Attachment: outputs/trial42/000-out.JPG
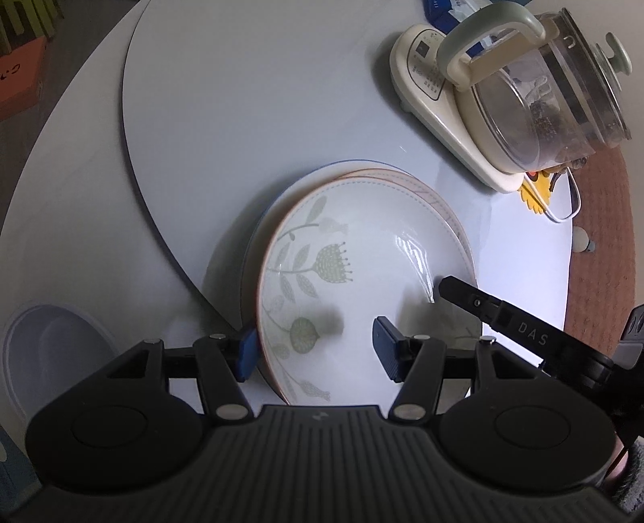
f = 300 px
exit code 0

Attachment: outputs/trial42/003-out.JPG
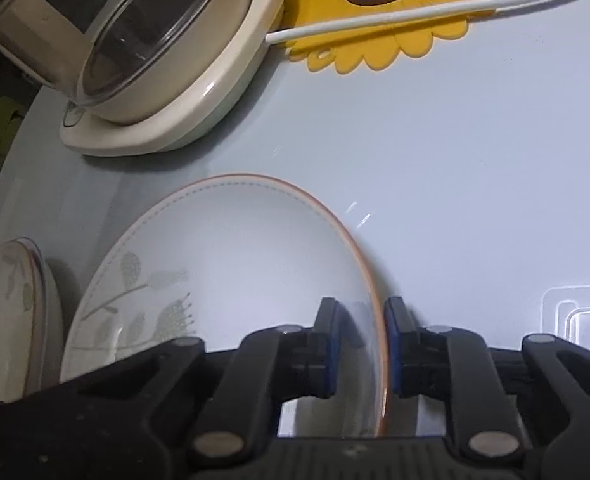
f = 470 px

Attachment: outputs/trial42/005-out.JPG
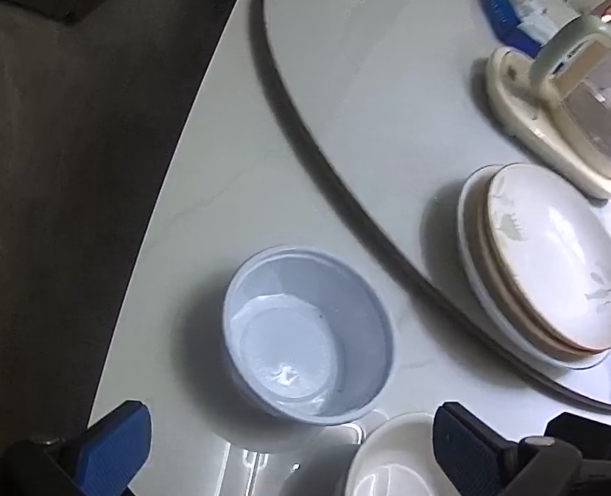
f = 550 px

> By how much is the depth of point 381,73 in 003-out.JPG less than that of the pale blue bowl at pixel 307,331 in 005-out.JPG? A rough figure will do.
6 inches
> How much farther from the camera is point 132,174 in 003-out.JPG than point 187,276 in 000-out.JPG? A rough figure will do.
5 inches
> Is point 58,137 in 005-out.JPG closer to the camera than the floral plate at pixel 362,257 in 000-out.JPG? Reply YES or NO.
NO
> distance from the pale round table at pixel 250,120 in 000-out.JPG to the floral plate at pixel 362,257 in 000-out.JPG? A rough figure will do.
6 inches
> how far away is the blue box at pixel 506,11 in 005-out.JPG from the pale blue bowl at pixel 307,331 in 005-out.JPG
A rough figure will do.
25 inches
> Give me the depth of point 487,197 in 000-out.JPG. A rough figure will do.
13 inches
